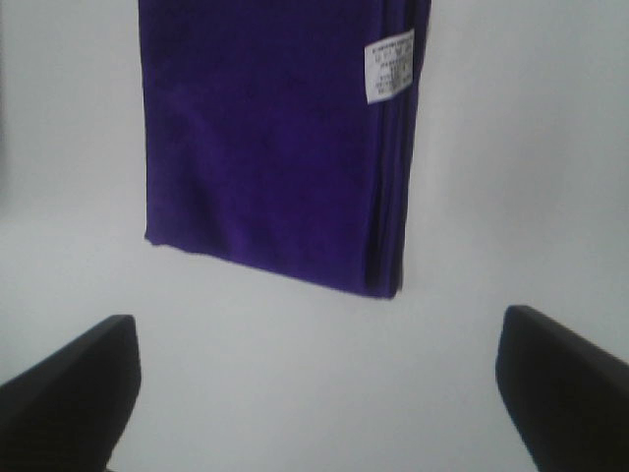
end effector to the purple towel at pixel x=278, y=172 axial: 6 in
